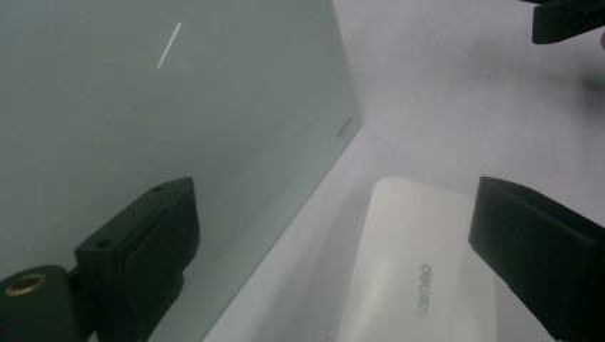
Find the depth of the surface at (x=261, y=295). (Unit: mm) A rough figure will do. 162 millimeters.
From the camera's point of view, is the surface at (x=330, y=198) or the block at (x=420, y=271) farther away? The surface at (x=330, y=198).
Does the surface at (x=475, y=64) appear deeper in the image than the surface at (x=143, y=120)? Yes.
